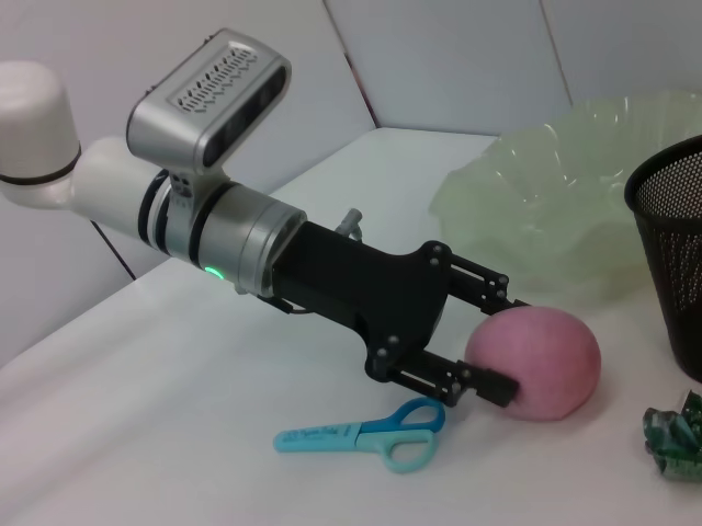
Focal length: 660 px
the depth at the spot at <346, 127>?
957 mm

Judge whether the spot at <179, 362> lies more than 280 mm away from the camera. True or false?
true

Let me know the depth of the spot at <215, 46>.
309 mm

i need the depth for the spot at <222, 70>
303 mm

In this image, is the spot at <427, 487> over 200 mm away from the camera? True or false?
true

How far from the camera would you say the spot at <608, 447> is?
333 mm

